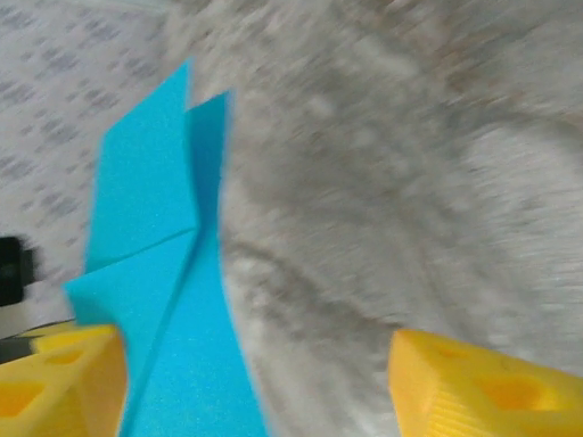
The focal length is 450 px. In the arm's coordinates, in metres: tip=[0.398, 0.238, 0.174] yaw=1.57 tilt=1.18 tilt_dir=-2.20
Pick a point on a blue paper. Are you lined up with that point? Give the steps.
Blue paper: at (191, 406)
Going straight down, the gripper lands: right of the image
Gap right in the image ≈ -0.102 m
Gap up in the image ≈ -0.045 m
Image right, in the arm's axes = (cos(yaw), sin(yaw)) = (cos(1.57), sin(1.57)) = (0.001, 1.000)
Image up, in the arm's axes = (-sin(yaw), cos(yaw)) = (-1.000, 0.001)
Move = gap right × image right + gap up × image up = -0.102 × (0.001, 1.000) + (-0.045) × (-1.000, 0.001) = (0.045, -0.102) m
Goal = tip + move = (0.398, 0.238) + (0.045, -0.102) = (0.443, 0.136) m
Distance to move = √(0.045² + (-0.102)²) = 0.111 m
Lined up (within 0.02 m)? 0.111 ≥ 0.02, so no
